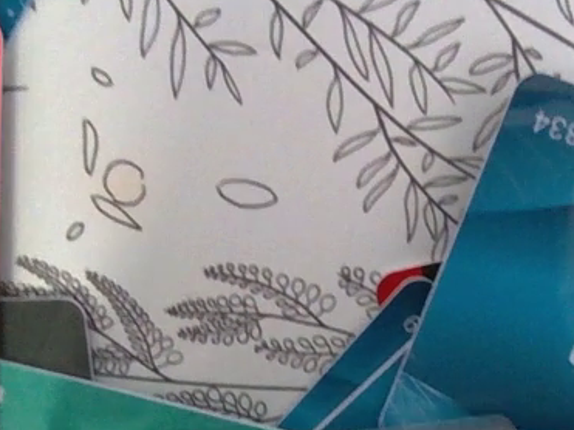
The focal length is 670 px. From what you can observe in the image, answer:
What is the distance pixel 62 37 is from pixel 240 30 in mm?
23

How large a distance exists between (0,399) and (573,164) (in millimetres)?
84

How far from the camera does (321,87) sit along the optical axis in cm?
8.7

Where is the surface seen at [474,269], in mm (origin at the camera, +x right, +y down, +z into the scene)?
(25, 7, 87)

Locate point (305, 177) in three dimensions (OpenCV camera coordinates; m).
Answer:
(0.003, -0.005, 0.089)

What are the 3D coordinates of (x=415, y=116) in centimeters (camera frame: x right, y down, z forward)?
(1.7, -1.3, 8.7)

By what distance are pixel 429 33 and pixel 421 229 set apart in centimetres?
2.6

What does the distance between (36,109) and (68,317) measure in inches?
1.13

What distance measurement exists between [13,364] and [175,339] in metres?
0.023

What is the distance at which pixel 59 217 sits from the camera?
3.60 inches

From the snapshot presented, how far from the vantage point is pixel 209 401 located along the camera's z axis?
0.097 metres

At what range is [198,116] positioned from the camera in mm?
88

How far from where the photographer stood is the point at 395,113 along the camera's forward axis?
87 millimetres

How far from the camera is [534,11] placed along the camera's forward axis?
0.275 feet

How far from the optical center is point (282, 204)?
9.0 centimetres

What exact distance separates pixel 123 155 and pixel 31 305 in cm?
2.5

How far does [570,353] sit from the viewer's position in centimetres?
8.8

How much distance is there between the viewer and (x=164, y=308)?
9.4cm
